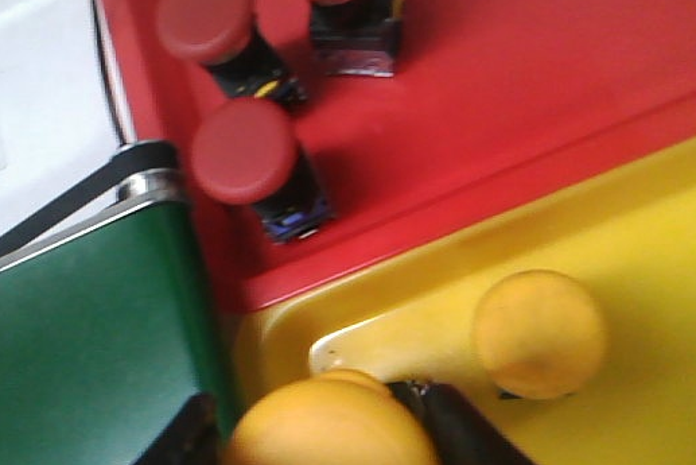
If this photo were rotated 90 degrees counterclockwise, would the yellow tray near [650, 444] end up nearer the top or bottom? Top.
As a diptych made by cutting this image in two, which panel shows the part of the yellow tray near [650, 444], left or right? Right.
